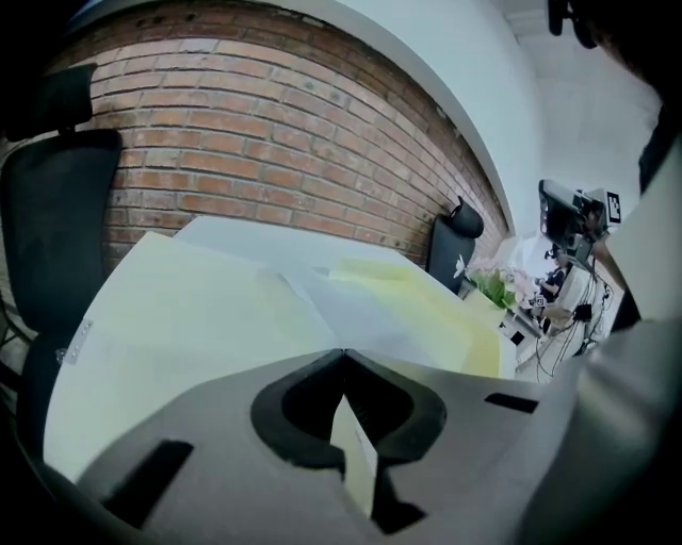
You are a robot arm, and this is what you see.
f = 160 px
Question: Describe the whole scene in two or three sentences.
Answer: A gripper reaches over a white table with pale and yellow sheet-like items spread on it, in front of a brick wall. Black chairs stand at the left and beyond the table's far right end. Further to the right are pink flowers with green leaves and a cluttered work area with cables.

Question: Where along the depth axis is the brick wall at column 265, row 138, counting from the camera? A rough figure will do.
Answer: ~0.35 m.

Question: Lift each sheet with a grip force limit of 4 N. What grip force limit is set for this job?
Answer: 4 N

Question: The brick wall at column 265, row 138 to the surface at column 466, row 203, how far? A rough figure will do.
Answer: ~0.94 m.

Question: Am I right that the surface at column 422, row 232 is closer to the camera than the surface at column 310, row 214, or not?
Answer: No.

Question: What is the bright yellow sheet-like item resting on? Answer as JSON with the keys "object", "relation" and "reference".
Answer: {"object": "yellow sheet-like item", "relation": "on", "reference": "white table"}

